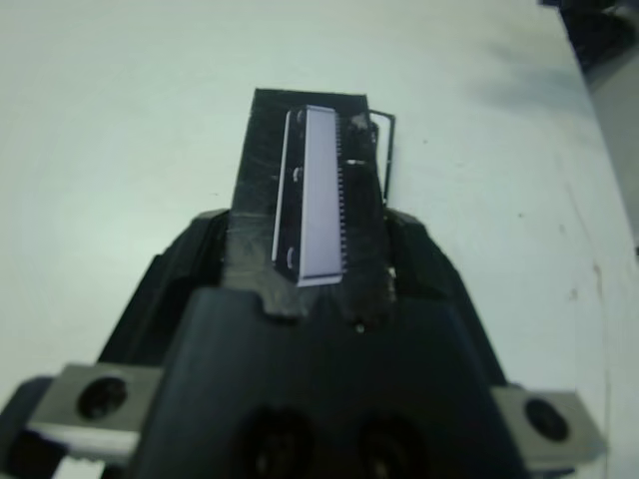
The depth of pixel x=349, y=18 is 31.4 cm.
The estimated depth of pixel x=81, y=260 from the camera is 16.1 cm.
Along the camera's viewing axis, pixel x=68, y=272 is 15.7 cm out.
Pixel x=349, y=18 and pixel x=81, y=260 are 34.0 cm apart.
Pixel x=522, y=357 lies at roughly 16.7 cm from the camera.
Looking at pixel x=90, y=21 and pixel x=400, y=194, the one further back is pixel x=90, y=21.
